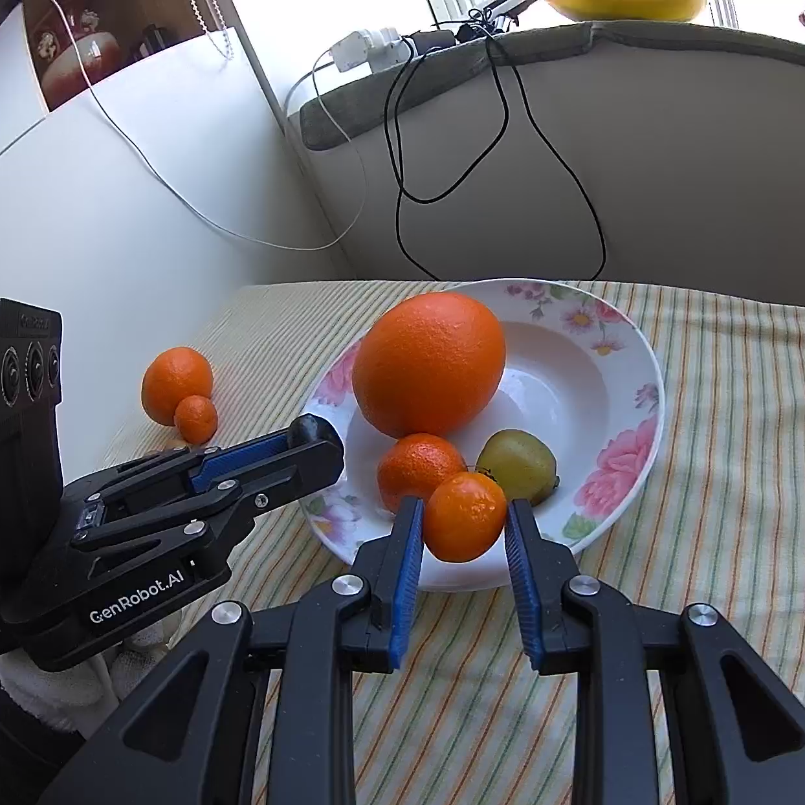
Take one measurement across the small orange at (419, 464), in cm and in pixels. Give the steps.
Real span ~ 3.5 cm
Opposite edges: (380, 494), (449, 443)
Span in the image = sqrt((449 - 380)**2 + (494 - 443)**2) = 86 px
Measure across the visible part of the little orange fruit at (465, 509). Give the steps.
Real span ~ 2.7 cm
Opposite edges: (460, 563), (469, 472)
Span in the image = sqrt((469 - 460)**2 + (563 - 472)**2) = 91 px
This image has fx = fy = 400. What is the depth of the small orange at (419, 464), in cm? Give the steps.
Distance from the camera = focal length * real span / span in the image = 400 * 3.5 / 86 = 16.3 cm
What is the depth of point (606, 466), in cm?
14.2
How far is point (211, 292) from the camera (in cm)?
44.3
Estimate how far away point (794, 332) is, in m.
0.168
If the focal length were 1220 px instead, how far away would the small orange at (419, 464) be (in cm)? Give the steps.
Distance from the camera = focal length * real span / span in the image = 1220 * 3.5 / 86 = 49.7 cm
